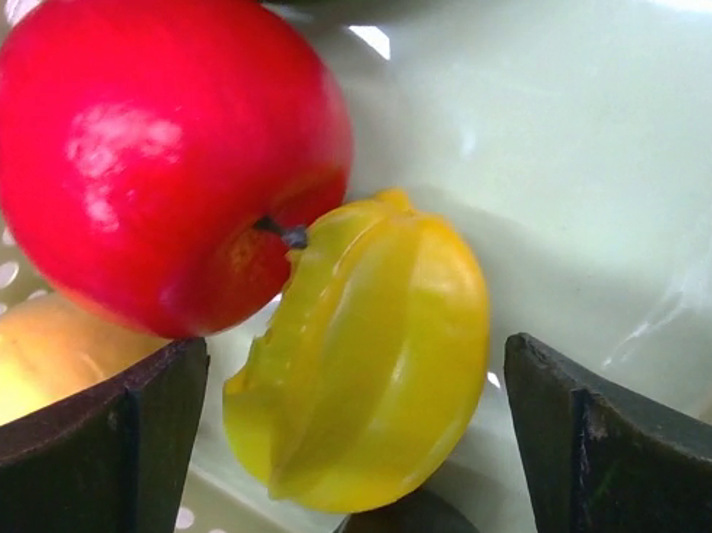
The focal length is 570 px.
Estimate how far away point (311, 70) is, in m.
0.118
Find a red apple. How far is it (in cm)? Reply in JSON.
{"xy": [162, 115], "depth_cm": 10.1}
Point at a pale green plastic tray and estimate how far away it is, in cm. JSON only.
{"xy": [597, 100], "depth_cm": 14.5}
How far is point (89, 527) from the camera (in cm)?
8.4
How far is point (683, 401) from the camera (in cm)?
16.2
